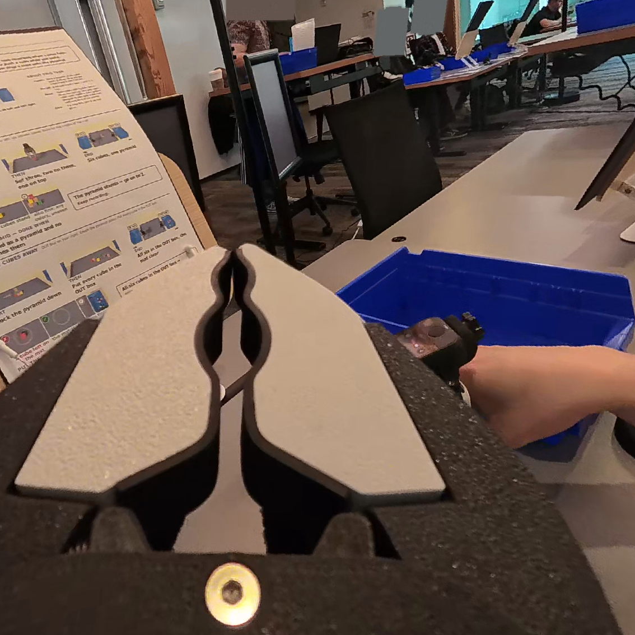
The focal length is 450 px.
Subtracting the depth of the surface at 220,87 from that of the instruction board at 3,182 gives -240.7 centimetres.
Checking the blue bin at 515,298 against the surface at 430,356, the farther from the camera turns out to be the blue bin at 515,298.
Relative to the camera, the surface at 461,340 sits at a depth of 36.7 centimetres.
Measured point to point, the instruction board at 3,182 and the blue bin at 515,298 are 65.7 centimetres apart.
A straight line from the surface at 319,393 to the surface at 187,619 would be 4.1 centimetres long.
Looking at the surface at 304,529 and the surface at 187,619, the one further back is the surface at 304,529.
